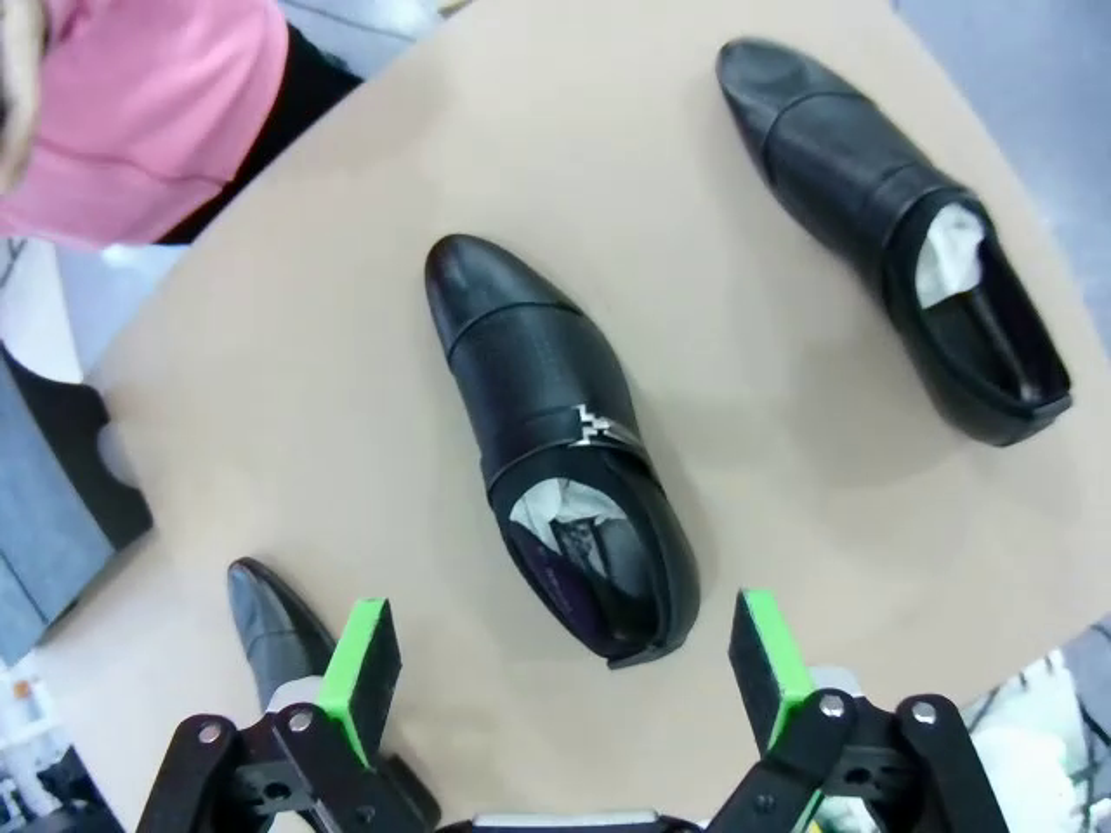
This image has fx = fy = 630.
[INFO] the mid shoe located at (558, 453) width, estimated: 87 mm.
[INFO] the mid shoe located at (558, 453) z-depth: 302 mm.
